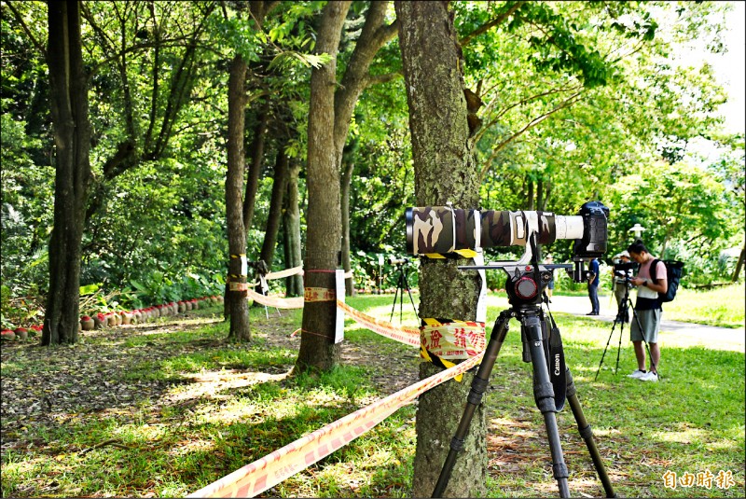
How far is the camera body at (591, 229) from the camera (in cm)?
237.9
